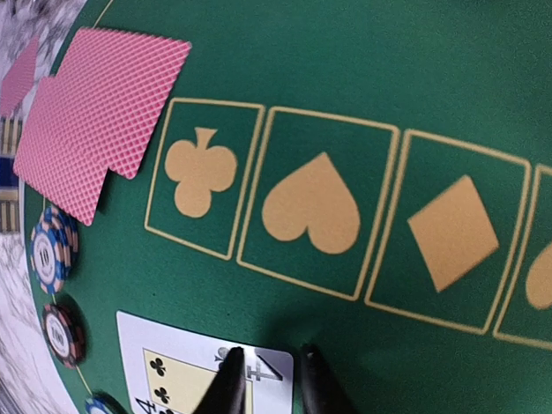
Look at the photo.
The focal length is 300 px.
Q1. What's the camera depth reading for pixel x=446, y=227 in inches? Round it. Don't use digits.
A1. three inches

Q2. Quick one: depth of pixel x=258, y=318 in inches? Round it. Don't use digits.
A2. four inches

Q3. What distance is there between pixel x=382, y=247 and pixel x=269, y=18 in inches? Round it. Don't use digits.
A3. four inches

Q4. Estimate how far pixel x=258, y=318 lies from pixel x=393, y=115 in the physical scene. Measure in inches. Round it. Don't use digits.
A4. three inches

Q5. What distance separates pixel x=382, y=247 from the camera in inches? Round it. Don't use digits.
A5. three inches

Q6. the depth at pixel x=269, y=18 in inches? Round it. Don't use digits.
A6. four inches

